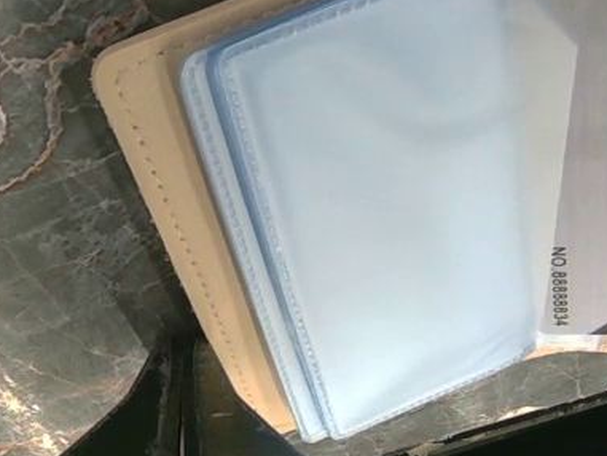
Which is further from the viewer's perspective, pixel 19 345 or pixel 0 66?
pixel 19 345

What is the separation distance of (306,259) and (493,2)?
0.05 meters

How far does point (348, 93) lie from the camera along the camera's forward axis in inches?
4.30

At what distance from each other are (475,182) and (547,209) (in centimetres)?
1.7

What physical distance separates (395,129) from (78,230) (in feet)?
0.19

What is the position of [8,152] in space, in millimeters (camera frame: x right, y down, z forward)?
(-49, -13, 110)

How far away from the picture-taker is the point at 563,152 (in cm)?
12.6

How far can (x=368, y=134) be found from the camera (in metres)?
0.11

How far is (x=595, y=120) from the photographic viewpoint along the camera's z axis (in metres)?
0.12

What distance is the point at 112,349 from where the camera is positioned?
0.14 m

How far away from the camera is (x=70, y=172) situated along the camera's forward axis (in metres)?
0.12

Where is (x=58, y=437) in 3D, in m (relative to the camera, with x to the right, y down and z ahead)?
(-0.058, 0.050, 0.155)

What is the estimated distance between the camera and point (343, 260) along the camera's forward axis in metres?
0.13

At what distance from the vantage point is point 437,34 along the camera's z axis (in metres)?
0.11

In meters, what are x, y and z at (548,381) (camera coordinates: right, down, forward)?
(0.060, 0.038, 0.181)

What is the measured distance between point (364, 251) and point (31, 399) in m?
0.08

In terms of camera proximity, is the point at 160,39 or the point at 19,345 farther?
the point at 19,345

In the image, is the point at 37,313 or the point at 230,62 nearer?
the point at 230,62

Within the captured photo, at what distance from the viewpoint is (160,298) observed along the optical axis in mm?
136

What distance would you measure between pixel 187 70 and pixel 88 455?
55 mm

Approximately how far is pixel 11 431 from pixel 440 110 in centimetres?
11.6
